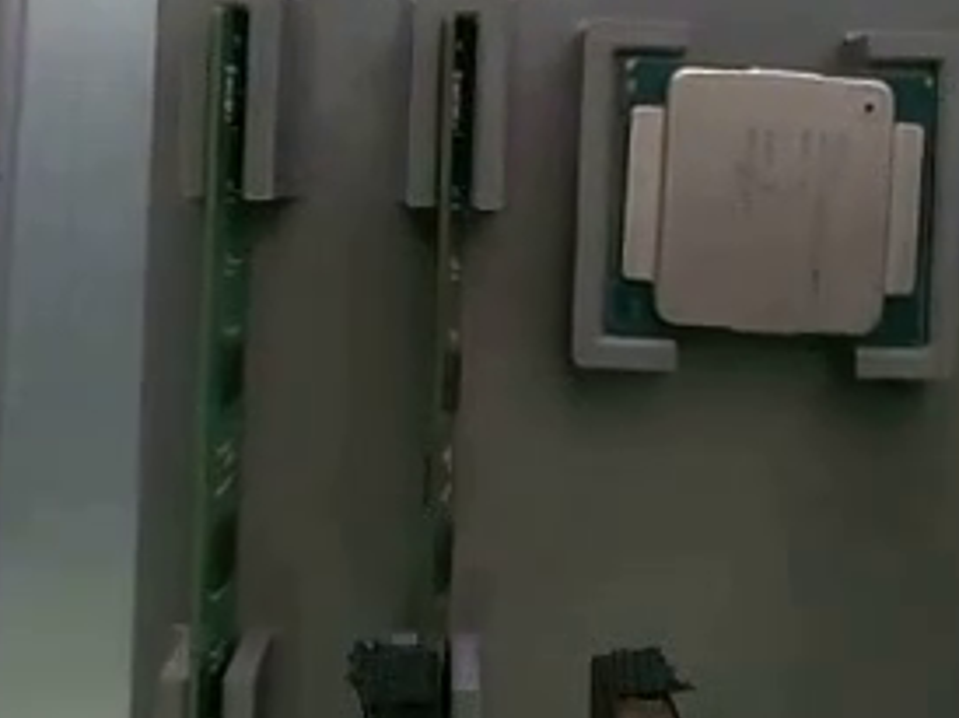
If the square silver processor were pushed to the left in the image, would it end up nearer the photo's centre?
yes
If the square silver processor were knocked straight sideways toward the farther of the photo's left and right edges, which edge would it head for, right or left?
left
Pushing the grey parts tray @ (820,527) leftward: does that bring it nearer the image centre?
yes
